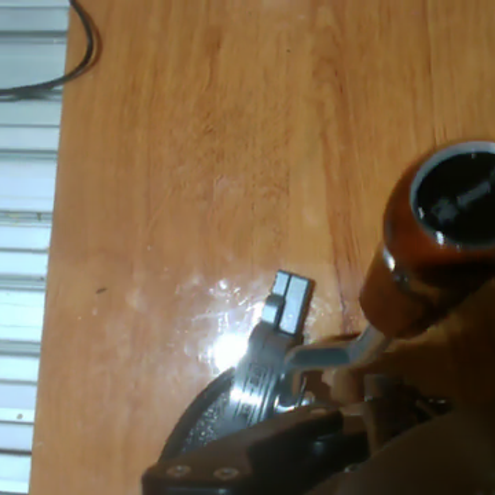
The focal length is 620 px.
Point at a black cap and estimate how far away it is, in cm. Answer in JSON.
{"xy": [473, 187], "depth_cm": 16.9}
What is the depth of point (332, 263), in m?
0.418
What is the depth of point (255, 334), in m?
0.341
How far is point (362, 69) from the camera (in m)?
0.434
